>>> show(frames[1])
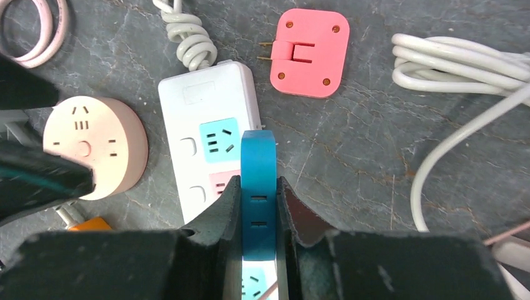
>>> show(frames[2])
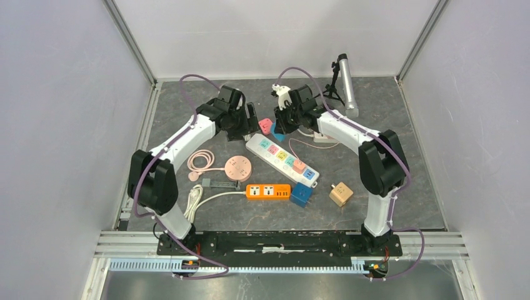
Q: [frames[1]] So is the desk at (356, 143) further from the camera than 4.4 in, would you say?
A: yes
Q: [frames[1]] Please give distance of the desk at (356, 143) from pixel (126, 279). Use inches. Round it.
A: 9 in
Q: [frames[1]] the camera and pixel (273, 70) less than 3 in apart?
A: no
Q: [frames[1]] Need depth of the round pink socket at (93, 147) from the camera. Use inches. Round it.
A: 10 in
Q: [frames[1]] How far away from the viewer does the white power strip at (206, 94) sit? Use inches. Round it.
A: 9 in
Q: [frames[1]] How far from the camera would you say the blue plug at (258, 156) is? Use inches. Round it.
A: 5 in
